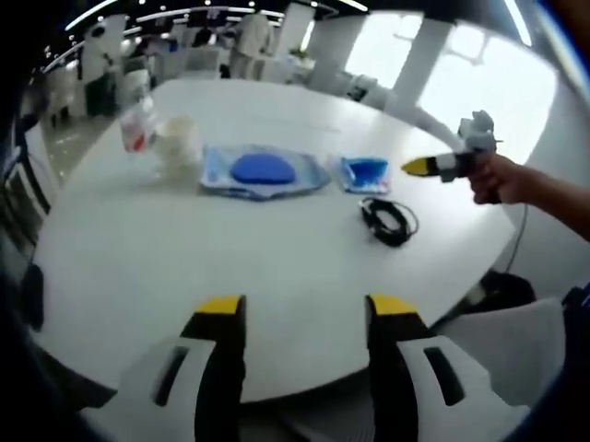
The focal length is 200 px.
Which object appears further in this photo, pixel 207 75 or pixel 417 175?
pixel 207 75

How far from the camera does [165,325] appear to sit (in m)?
0.133

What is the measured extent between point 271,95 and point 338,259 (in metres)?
0.722

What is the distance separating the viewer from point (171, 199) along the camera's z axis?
23.2 cm

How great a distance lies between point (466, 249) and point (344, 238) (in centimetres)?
37.4

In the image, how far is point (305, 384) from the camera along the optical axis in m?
0.136

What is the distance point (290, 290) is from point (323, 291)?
3.8 centimetres

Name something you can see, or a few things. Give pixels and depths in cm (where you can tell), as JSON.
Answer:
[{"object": "red label", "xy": [138, 125]}, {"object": "pale tub", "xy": [178, 140], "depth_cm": 20.9}]

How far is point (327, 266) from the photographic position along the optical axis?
0.779 feet

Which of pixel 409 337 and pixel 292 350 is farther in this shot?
pixel 292 350

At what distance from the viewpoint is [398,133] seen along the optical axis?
0.893 meters

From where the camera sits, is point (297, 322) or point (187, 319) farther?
point (297, 322)

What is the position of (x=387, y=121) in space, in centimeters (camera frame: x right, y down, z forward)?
(52.4, -59.5, 102.8)

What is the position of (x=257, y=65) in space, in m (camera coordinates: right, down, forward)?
(-0.665, -2.219, 2.181)

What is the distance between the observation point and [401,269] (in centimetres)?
26.8

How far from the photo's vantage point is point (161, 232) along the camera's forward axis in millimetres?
196

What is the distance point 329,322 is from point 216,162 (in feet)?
0.916

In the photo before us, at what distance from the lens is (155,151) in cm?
20.9
